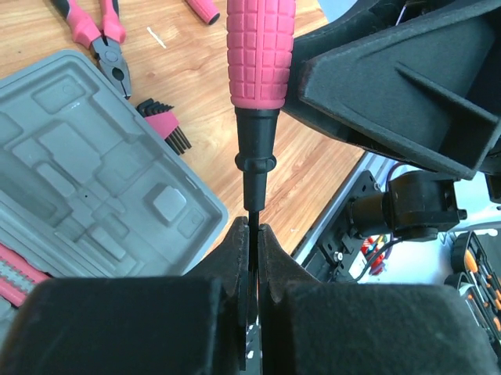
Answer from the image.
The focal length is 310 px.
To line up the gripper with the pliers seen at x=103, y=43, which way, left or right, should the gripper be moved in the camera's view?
Left.
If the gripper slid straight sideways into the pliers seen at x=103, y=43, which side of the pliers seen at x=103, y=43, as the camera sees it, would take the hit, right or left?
Right.
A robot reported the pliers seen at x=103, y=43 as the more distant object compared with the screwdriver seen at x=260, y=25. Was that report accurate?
Yes.
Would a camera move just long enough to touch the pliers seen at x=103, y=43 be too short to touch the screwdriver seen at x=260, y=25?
No.
